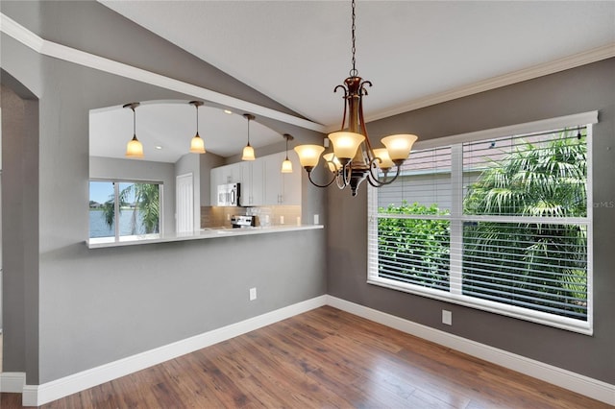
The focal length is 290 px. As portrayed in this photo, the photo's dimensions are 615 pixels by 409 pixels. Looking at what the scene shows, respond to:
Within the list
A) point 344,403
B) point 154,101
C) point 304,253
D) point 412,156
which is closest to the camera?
point 344,403

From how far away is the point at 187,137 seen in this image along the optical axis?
5.17 meters

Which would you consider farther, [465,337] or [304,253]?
[304,253]

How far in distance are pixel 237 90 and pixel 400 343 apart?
312 cm

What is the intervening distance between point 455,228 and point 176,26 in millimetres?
3114

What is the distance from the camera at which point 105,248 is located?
7.40 ft

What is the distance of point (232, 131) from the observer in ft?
15.2

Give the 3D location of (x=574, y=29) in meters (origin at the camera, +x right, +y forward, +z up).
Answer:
(1.78, 1.91, 1.17)

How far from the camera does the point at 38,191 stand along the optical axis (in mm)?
1992

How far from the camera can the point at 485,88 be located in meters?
2.59

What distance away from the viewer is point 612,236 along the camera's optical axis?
6.68 feet

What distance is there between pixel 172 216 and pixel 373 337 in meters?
5.46

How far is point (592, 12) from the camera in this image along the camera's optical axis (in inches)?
70.4

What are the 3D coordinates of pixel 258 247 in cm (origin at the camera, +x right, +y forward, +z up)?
(-57, 333, -50)

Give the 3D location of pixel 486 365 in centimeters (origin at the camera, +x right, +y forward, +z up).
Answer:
(157, 251, -141)

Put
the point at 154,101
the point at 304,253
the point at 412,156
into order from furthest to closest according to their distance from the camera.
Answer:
the point at 304,253 → the point at 412,156 → the point at 154,101

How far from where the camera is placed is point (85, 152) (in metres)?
2.18

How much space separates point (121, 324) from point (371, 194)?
2825mm

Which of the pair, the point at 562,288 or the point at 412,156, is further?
the point at 412,156

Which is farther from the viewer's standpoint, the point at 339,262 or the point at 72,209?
the point at 339,262

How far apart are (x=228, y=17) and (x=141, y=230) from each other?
5703mm

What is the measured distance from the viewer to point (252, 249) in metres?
3.27

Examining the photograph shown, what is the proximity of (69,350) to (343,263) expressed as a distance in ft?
9.35
